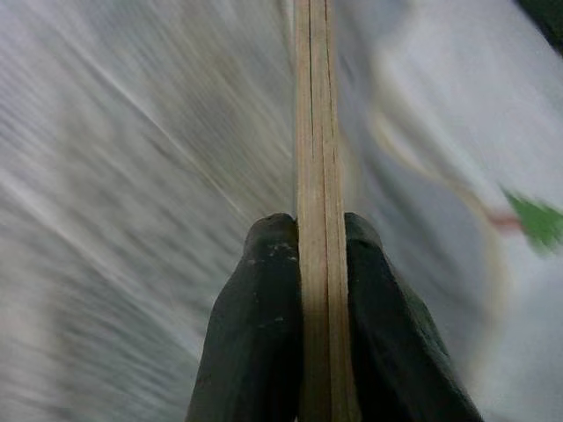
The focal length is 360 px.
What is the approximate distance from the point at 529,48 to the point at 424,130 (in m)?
0.107

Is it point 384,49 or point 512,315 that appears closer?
point 512,315

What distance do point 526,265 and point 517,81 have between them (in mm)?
132

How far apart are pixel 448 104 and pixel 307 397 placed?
23.0 centimetres

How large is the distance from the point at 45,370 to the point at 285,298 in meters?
0.132

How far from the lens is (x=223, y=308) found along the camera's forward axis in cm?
6.4

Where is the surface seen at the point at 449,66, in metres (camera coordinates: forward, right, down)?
(0.250, 0.116, -0.101)

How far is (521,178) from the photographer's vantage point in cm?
20.8

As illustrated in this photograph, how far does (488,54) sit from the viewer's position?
0.833 ft

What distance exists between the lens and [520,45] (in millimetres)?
262

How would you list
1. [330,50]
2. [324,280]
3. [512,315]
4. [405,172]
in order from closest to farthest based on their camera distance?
1. [324,280]
2. [330,50]
3. [512,315]
4. [405,172]

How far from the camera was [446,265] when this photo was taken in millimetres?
221

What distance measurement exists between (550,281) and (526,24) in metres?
0.209

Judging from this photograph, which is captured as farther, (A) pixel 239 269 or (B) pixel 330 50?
(B) pixel 330 50

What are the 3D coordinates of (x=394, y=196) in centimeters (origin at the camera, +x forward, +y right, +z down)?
(25.8, 8.0, -1.0)

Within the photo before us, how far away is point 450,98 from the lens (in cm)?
23.9

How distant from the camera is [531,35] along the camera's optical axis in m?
0.270

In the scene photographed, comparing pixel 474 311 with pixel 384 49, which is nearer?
pixel 474 311

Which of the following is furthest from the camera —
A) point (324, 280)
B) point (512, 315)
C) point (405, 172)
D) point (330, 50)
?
point (405, 172)

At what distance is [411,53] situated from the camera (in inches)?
10.29

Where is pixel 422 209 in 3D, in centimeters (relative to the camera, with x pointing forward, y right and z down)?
(23.9, 9.3, -0.1)

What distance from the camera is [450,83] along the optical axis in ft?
0.800

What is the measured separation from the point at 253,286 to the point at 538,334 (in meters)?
0.188
